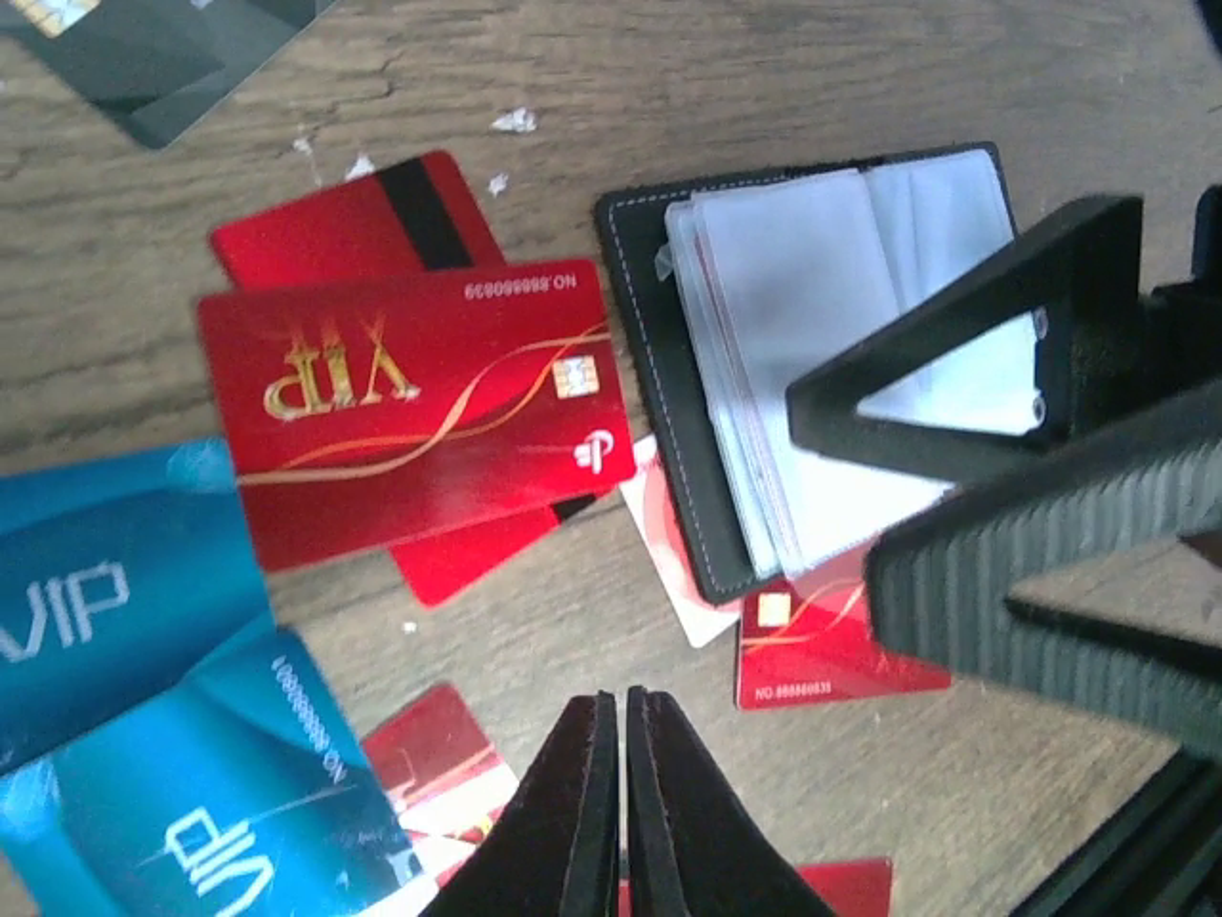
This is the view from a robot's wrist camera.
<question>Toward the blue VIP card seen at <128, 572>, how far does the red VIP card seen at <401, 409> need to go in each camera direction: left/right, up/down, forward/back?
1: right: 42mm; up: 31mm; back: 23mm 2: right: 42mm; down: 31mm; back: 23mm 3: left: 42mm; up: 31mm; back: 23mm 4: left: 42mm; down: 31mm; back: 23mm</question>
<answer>4</answer>
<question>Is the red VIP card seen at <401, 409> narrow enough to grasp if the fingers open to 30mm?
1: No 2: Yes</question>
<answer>1</answer>
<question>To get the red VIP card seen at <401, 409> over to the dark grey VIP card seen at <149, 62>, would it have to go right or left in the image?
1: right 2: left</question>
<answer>2</answer>
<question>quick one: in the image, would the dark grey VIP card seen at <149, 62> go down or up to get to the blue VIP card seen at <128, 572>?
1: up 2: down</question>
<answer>2</answer>
